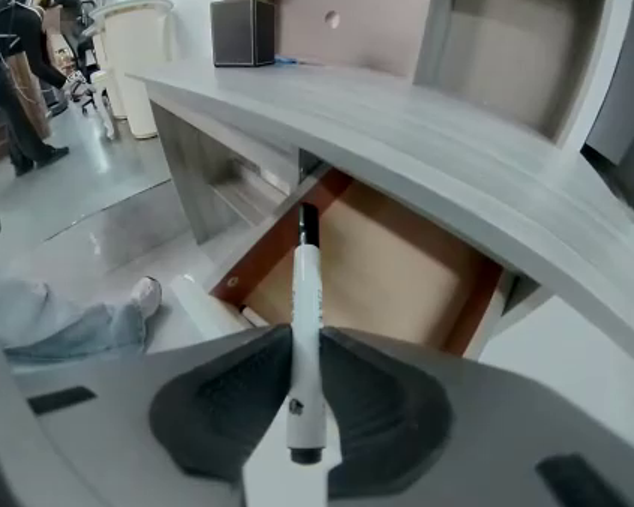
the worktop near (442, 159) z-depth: 100 millimetres
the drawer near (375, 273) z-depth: 216 millimetres
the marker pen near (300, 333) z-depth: 115 millimetres
